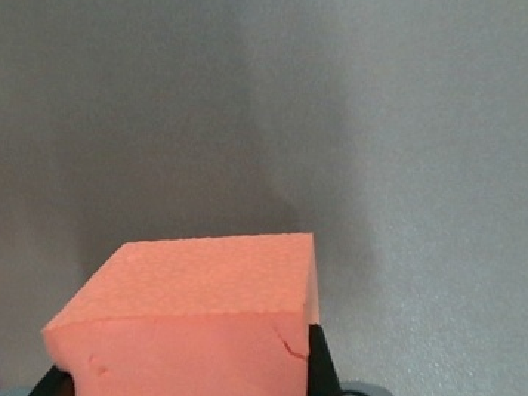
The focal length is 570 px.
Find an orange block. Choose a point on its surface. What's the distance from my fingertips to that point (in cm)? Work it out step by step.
Where the fingertips would meet: at (201, 350), depth ≈ 16.4 cm
Orange block: at (181, 343), depth ≈ 12.1 cm
Ahead = object depth - fingertip depth = 12.1 - 16.4 = -4.3 cm
Right of the fingertips ≈ -0.1 cm
Down from the fingertips ≈ -1.7 cm
Straight-line distance = √(ahead² + right² + down²) = √((-4.3)² + (-0.1)² + (-1.7)²) = 4.6 cm
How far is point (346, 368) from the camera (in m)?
0.189
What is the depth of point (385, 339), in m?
0.188
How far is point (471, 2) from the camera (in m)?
0.188
